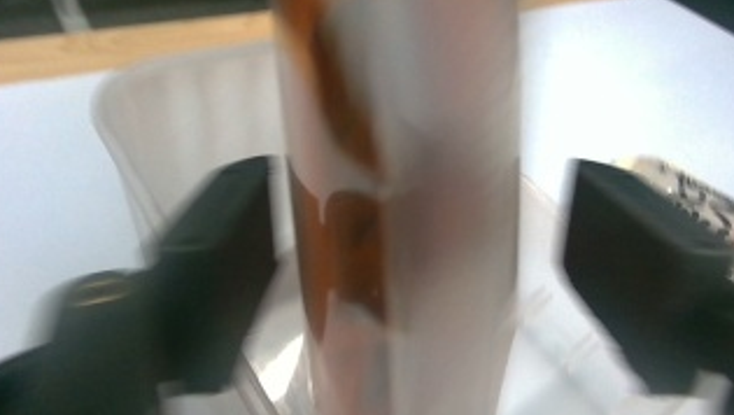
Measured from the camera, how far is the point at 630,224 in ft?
0.26

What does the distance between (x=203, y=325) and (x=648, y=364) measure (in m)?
0.07

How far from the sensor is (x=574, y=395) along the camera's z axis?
7.71 inches

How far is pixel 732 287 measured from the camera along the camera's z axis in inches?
2.59

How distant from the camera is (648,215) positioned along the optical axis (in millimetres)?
76

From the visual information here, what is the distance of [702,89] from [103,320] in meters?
0.48

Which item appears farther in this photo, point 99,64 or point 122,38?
point 122,38

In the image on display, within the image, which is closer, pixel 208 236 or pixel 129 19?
pixel 208 236

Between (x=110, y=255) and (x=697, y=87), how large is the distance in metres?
0.45

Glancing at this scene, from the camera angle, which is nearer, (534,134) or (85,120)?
(85,120)

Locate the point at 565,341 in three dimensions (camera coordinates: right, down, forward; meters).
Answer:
(0.085, 0.057, 0.212)

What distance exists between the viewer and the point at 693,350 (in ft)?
0.23

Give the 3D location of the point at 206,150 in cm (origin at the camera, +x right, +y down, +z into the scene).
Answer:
(-5.1, -1.8, 16.4)

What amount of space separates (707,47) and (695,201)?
30.2cm

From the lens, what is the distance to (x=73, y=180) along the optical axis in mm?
230

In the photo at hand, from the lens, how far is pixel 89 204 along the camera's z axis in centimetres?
22.3

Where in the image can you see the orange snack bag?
(406, 199)

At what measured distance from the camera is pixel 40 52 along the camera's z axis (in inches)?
12.18
